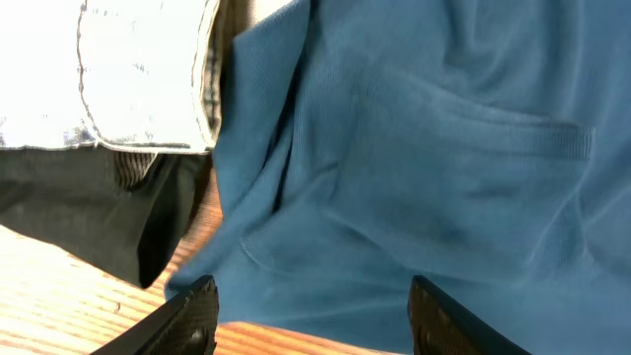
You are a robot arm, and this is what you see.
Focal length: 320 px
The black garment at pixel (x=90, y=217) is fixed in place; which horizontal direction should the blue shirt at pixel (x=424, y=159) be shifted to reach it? left
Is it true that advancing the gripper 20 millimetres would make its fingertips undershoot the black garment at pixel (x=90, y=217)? Yes
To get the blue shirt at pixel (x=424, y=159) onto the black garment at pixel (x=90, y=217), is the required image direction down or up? down
